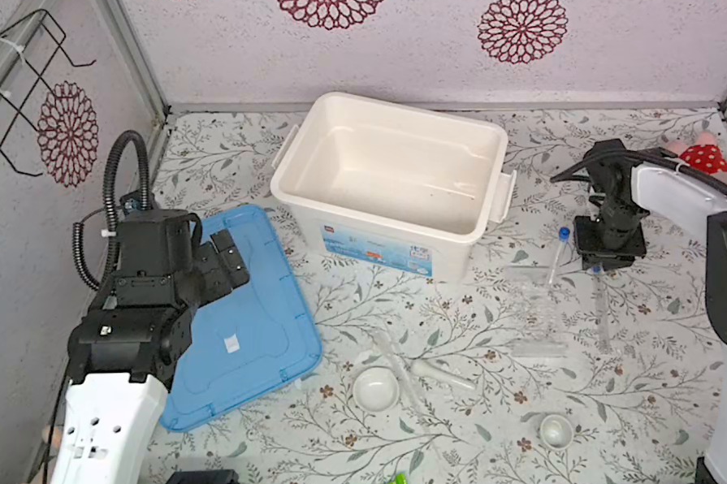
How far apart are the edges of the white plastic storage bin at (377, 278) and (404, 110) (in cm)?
28.0
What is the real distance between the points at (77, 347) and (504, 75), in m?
0.937
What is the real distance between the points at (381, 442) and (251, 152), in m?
0.594
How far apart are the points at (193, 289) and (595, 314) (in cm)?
61.4
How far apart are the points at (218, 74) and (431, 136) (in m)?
0.495
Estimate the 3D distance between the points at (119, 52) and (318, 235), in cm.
54.1
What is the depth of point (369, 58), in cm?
118.9
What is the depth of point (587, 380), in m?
0.885
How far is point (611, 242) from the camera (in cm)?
88.2
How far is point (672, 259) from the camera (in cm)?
102.0
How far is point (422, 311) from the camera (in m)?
0.955
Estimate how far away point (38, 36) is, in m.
0.848
